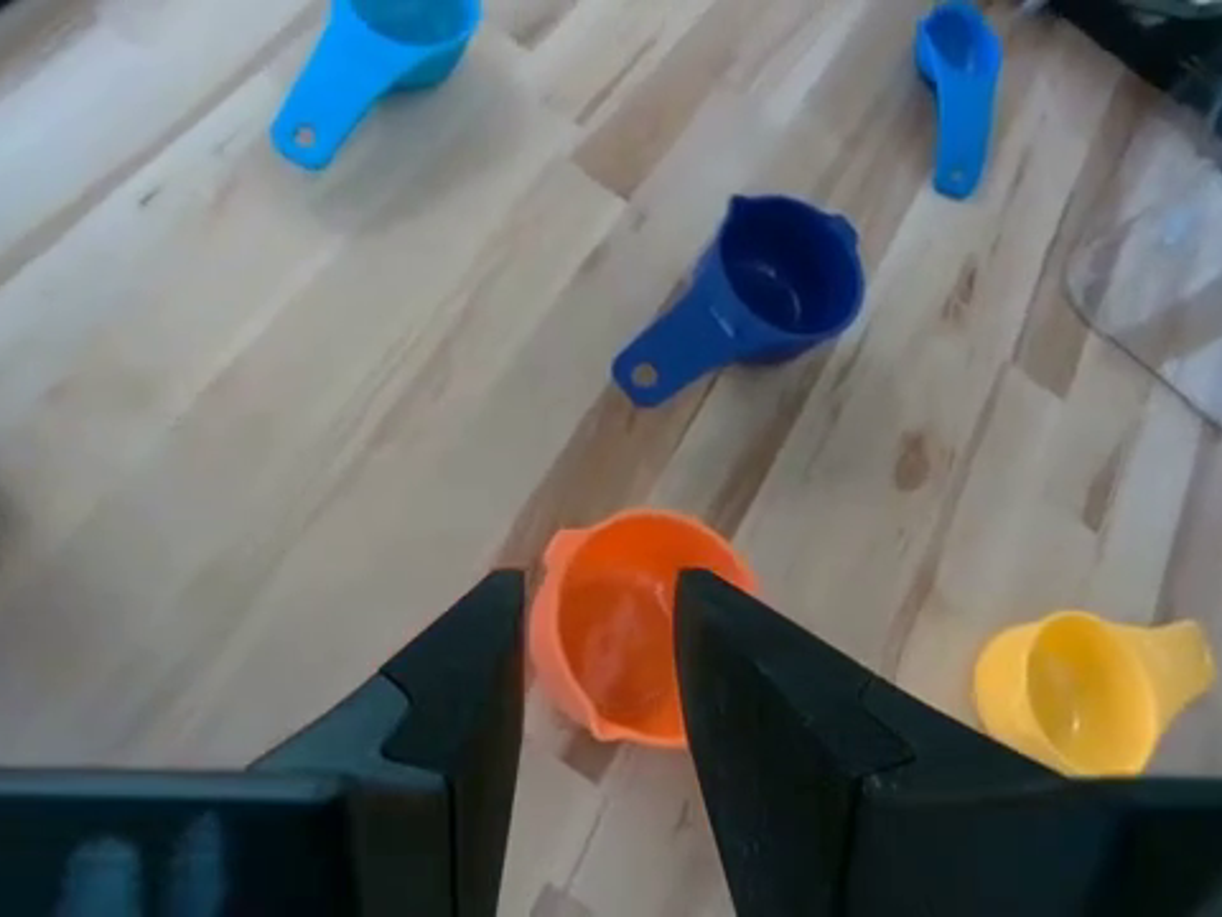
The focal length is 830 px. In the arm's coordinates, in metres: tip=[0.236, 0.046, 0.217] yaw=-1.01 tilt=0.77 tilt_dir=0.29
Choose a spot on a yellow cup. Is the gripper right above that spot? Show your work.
Yellow cup: pixel (1085, 683)
Going straight down, the gripper lands at: (410, 733)
Error right in the image ≈ 0.314 m
Error up in the image ≈ 0.026 m
Image right, in the arm's axes = (cos(yaw), sin(yaw)) = (cos(-1.01), sin(-1.01)) = (0.532, -0.847)
Image up, in the arm's axes = (-sin(yaw), cos(yaw)) = (0.847, 0.532)
Move = error right · image right + error up · image up = 0.314 · (0.532, -0.847) + 0.026 · (0.847, 0.532) = (0.189, -0.252) m
New position = tip + move = (0.236, 0.046) + (0.189, -0.252) = (0.425, -0.206) m
Length of the move = √(0.189² + (-0.252)²) = 0.315 m
Lined up (within 0.02 m)? 0.315 ≥ 0.02, so no
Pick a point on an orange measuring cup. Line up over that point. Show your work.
Orange measuring cup: pixel (599, 612)
Going straight down, the gripper lands at: (410, 733)
Error right in the image ≈ 0.074 m
Error up in the image ≈ 0.049 m
Image right, in the arm's axes = (cos(yaw), sin(yaw)) = (cos(-1.01), sin(-1.01)) = (0.532, -0.847)
Image up, in the arm's axes = (-sin(yaw), cos(yaw)) = (0.847, 0.532)
Move = error right · image right + error up · image up = 0.074 · (0.532, -0.847) + 0.049 · (0.847, 0.532) = (0.081, -0.037) m
New position = tip + move = (0.236, 0.046) + (0.081, -0.037) = (0.317, 0.009) m
Length of the move = √(0.081² + (-0.037)²) = 0.089 m
Lined up to begin with (within 0.02 m)? 0.089 ≥ 0.02, so no
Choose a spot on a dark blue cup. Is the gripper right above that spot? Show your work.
Dark blue cup: pixel (798, 245)
Going straight down, the gripper lands at: (410, 733)
Error right in the image ≈ 0.173 m
Error up in the image ≈ 0.230 m
Image right, in the arm's axes = (cos(yaw), sin(yaw)) = (cos(-1.01), sin(-1.01)) = (0.532, -0.847)
Image up, in the arm's axes = (-sin(yaw), cos(yaw)) = (0.847, 0.532)
Move = error right · image right + error up · image up = 0.173 · (0.532, -0.847) + 0.230 · (0.847, 0.532) = (0.287, -0.024) m
New position = tip + move = (0.236, 0.046) + (0.287, -0.024) = (0.523, 0.022) m
Length of the move = √(0.287² + (-0.024)²) = 0.288 m
Lined up (within 0.02 m)? 0.288 ≥ 0.02, so no
